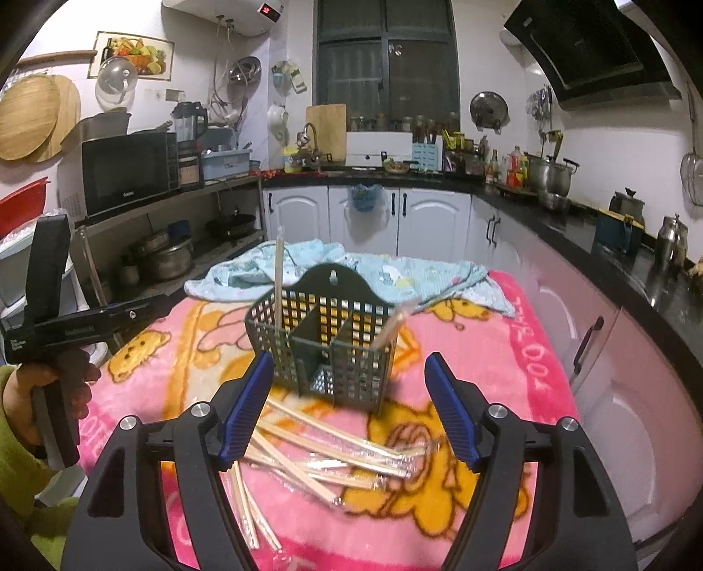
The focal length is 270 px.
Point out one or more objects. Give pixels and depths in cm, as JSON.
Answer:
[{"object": "caddy", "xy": [325, 347], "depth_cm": 28.2}]

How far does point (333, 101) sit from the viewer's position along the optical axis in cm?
182.0

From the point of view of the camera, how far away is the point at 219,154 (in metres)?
1.16

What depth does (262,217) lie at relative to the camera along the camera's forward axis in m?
1.60

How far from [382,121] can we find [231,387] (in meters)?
2.12

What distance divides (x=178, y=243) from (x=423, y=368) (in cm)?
108.0

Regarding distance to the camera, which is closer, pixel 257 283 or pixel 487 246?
pixel 257 283

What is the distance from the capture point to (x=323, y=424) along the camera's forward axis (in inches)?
11.52

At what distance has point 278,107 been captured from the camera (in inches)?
63.71

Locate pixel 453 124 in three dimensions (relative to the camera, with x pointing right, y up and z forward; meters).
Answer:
(0.765, 1.204, 1.600)

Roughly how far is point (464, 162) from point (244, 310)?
1.74 metres

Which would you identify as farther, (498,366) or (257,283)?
(257,283)

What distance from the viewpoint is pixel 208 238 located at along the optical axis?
146.0 centimetres

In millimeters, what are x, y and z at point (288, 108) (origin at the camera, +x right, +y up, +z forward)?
(-481, 1429, 1760)

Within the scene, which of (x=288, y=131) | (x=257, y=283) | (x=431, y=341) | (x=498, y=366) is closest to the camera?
(x=498, y=366)

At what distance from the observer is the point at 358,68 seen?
1.67 m

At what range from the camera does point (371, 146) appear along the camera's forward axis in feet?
5.92

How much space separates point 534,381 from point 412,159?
1.80 m
